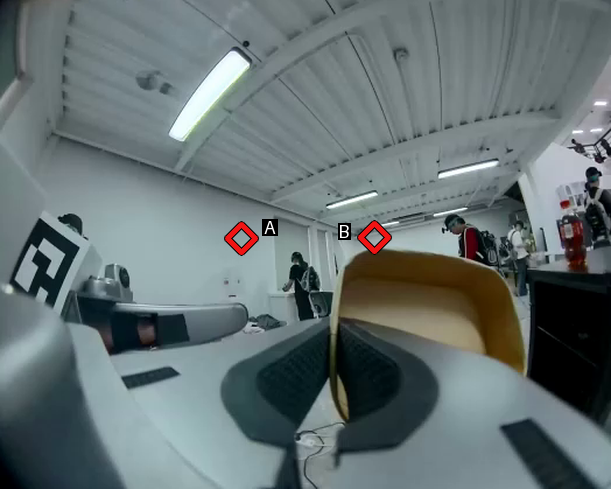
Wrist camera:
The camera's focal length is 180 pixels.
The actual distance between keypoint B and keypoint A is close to 4.1 meters.
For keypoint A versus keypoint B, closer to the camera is keypoint A.
